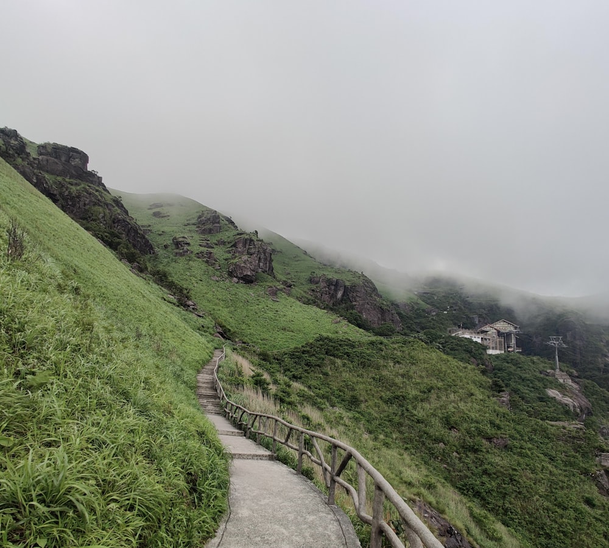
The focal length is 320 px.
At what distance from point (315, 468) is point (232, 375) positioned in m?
14.7

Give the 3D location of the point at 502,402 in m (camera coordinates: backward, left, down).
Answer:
(-34.59, -21.44, 13.83)

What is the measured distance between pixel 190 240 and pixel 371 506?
77.0m

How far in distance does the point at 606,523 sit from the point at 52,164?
97.2 meters

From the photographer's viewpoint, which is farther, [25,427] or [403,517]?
[25,427]

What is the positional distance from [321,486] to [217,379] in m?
12.4

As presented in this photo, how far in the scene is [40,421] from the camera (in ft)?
12.8

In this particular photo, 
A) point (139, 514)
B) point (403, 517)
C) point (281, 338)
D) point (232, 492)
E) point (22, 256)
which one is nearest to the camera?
point (403, 517)

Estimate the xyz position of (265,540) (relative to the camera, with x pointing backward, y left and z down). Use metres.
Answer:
(-4.03, 0.50, 3.35)

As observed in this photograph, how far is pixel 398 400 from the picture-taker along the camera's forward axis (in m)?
30.2

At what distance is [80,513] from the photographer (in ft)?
9.80

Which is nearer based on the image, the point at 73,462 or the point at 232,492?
the point at 73,462

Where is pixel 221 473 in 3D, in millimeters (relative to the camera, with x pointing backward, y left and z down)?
(-5258, 1357, 3274)

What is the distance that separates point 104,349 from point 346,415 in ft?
70.3

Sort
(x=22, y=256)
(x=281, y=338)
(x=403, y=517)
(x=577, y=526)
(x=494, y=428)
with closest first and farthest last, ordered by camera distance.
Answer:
(x=403, y=517)
(x=22, y=256)
(x=577, y=526)
(x=494, y=428)
(x=281, y=338)

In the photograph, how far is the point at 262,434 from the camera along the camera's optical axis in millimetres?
9992

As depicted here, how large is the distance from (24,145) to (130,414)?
273ft

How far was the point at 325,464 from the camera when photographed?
5977 millimetres

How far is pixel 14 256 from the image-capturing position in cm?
820

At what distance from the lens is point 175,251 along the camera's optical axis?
71.5 metres

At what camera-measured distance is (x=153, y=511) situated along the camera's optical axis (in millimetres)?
3656

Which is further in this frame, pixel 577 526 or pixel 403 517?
pixel 577 526

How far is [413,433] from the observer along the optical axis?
24.7m
